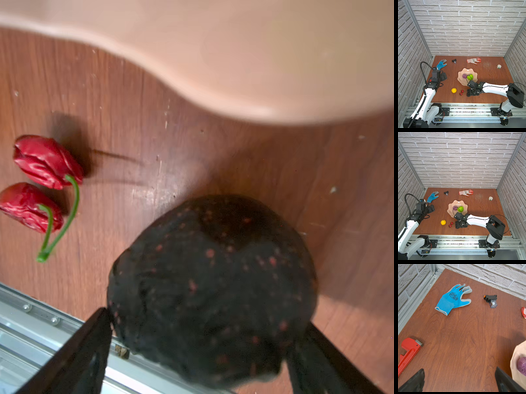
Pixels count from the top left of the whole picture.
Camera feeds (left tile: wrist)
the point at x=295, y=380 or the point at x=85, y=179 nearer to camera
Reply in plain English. Of the two, the point at x=295, y=380 and the point at x=85, y=179, the one nearest the camera is the point at x=295, y=380.
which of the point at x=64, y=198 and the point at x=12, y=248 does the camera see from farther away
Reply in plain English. Between the point at x=64, y=198 and the point at x=12, y=248, the greater distance from the camera belongs to the point at x=12, y=248.
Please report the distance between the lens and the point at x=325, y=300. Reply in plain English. Along the camera's viewing axis, the point at x=325, y=300 is 0.11 m out.
